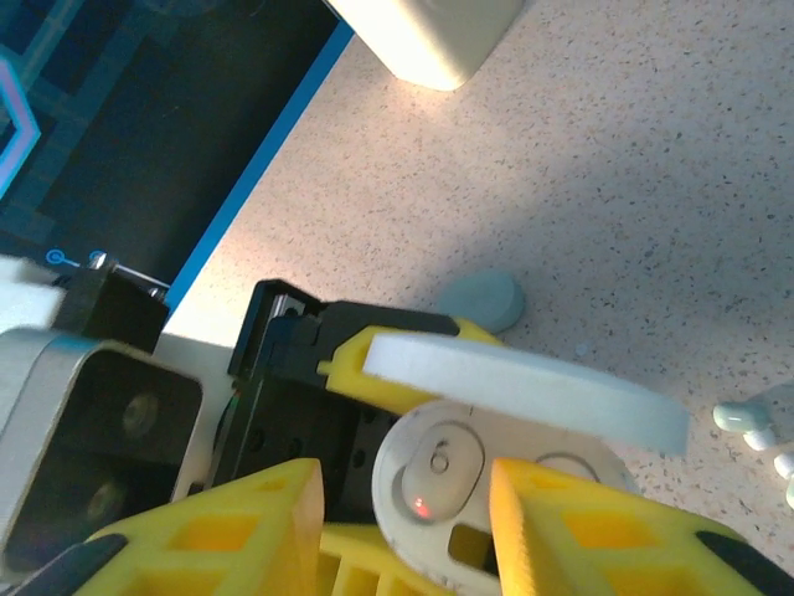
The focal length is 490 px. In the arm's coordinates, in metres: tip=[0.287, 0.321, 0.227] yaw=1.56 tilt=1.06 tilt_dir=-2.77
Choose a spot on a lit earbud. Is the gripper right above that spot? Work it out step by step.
Lit earbud: at (434, 477)
Spot straight below the gripper: (450, 492)
Gap right in the picture ~ -0.004 m
Gap up in the picture ~ 0.003 m
Picture right, in the arm's axes = (cos(yaw), sin(yaw)) = (cos(1.56), sin(1.56)) = (0.011, 1.000)
Picture up, in the arm's axes = (-sin(yaw), cos(yaw)) = (-1.000, 0.011)
Move = gap right * picture right + gap up * picture up = -0.004 * (0.011, 1.000) + 0.003 * (-1.000, 0.011) = (-0.003, -0.004) m
Target = tip + move = (0.287, 0.321) + (-0.003, -0.004) = (0.284, 0.317) m
Distance to move = sqrt((-0.003)**2 + (-0.004)**2) = 0.005 m
Lined up (within 0.02 m)? 0.005 < 0.02, so yes
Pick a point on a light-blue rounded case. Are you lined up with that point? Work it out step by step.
Light-blue rounded case: at (483, 299)
Spot straight below the gripper: (450, 492)
Gap right in the picture ~ -0.061 m (measured parallel to the ground, though from here the point appears right of the landing spot)
Gap up in the picture ~ 0.139 m
Picture right, in the arm's axes = (cos(yaw), sin(yaw)) = (cos(1.56), sin(1.56)) = (0.011, 1.000)
Picture up, in the arm's axes = (-sin(yaw), cos(yaw)) = (-1.000, 0.011)
Move = gap right * picture right + gap up * picture up = -0.061 * (0.011, 1.000) + 0.139 * (-1.000, 0.011) = (-0.140, -0.059) m
Target = tip + move = (0.287, 0.321) + (-0.140, -0.059) = (0.147, 0.262) m
Distance to move = sqrt((-0.140)**2 + (-0.059)**2) = 0.152 m
Lined up (within 0.02 m)? 0.152 >= 0.02, so no
